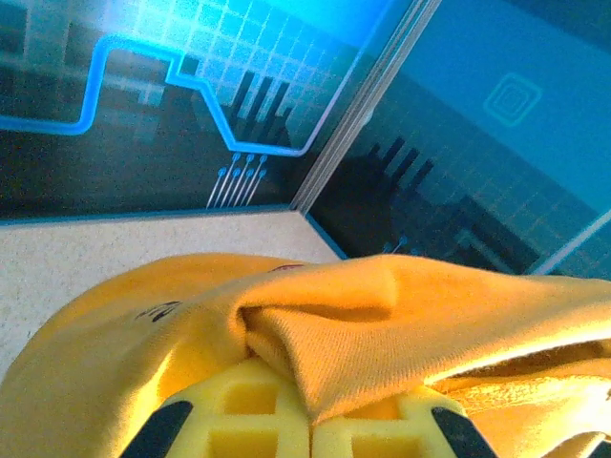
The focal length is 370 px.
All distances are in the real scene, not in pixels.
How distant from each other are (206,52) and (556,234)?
0.65 meters

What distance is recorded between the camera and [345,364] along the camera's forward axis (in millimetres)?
70

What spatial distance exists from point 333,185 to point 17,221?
25.42 inches

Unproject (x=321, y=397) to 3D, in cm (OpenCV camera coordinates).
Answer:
(0.3, 2.9, 6.4)

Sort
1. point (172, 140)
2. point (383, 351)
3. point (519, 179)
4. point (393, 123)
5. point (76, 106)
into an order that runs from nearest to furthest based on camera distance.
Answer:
point (383, 351), point (76, 106), point (172, 140), point (519, 179), point (393, 123)

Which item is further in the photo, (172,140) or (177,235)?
(177,235)

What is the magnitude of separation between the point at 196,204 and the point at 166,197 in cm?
7.6

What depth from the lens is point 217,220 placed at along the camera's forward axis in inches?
30.18

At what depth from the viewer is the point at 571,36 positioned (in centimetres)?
60.5

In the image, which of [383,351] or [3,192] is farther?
[3,192]

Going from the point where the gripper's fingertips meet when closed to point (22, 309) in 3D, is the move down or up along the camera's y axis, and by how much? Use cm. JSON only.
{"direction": "down", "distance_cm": 6.4}

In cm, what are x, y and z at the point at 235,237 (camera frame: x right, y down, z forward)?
(-14.2, 1.7, 75.7)

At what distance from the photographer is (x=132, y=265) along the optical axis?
576 millimetres

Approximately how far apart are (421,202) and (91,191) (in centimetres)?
62.8

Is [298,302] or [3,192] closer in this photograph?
[298,302]

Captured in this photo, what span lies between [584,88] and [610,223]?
0.22 m

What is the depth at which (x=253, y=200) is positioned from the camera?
2.892 feet

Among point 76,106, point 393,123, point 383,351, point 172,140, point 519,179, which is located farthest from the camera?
point 393,123

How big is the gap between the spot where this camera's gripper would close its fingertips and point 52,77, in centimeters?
52.6

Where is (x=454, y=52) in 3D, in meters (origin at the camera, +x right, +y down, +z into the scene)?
(0.294, -0.347, 0.723)

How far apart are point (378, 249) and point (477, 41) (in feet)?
1.53

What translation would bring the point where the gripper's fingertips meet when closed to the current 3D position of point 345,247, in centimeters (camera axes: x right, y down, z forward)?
(9.9, 1.4, 84.4)

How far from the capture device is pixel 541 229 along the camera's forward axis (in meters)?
0.65

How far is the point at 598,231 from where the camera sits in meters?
0.60

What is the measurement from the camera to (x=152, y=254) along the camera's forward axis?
61.2cm

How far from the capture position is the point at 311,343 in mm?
73

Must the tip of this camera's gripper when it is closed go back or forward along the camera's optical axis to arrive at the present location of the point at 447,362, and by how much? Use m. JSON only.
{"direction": "back", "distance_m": 0.023}
